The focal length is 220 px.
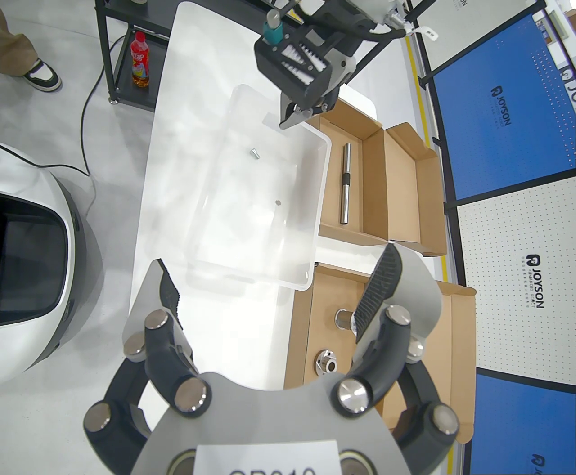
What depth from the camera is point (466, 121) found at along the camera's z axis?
122.9 centimetres

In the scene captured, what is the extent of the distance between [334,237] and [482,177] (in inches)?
49.08

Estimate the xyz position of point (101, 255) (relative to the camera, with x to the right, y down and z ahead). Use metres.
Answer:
(-0.693, 0.092, 0.795)

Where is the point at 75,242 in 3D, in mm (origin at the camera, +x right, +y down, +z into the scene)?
(-479, 25, 474)

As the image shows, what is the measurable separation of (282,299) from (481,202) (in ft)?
4.408

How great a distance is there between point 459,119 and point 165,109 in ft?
5.552

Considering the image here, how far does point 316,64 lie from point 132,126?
1059 mm

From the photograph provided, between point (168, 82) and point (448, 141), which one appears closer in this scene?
point (168, 82)

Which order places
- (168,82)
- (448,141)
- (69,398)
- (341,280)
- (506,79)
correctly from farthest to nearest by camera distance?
(448,141) > (506,79) > (69,398) > (341,280) > (168,82)

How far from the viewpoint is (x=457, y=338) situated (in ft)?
1.614

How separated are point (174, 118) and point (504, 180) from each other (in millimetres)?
1463

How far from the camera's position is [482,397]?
0.881 meters

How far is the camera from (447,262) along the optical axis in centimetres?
129.3

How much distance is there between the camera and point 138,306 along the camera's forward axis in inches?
3.39

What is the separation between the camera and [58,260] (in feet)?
1.460

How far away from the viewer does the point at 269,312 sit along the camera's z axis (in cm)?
37.5

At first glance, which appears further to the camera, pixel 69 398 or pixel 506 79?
pixel 506 79

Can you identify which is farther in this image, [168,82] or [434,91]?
[434,91]

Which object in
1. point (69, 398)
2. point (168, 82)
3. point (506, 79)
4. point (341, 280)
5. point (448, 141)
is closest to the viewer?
point (168, 82)

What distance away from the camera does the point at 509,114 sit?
982 millimetres

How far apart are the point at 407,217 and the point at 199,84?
1.935 feet

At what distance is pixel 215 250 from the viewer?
0.360 metres

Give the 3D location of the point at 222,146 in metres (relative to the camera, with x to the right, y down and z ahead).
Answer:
(-0.111, -0.156, 0.394)
